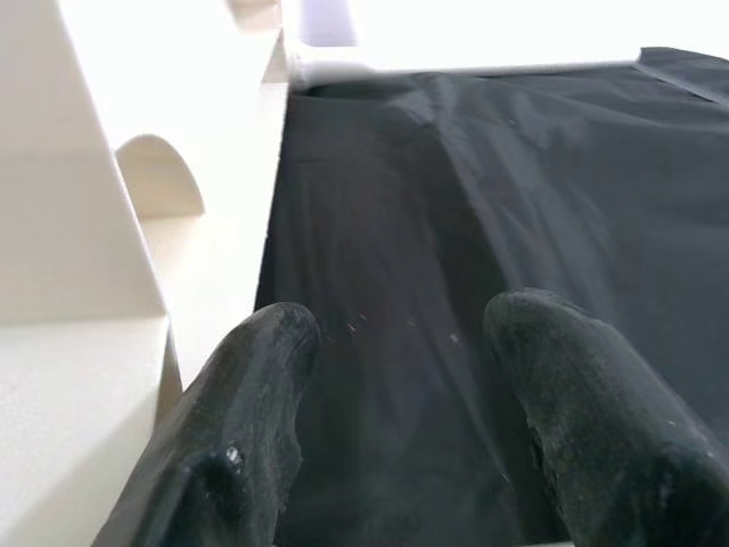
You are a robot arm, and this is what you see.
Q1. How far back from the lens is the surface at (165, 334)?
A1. About 9.5 cm

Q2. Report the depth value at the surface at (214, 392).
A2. About 6.5 cm

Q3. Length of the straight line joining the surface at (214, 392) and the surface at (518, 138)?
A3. About 34.3 cm

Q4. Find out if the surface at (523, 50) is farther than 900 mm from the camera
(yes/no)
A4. No

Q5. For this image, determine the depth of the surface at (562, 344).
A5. About 7.4 cm

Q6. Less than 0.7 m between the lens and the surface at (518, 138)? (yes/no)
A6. Yes

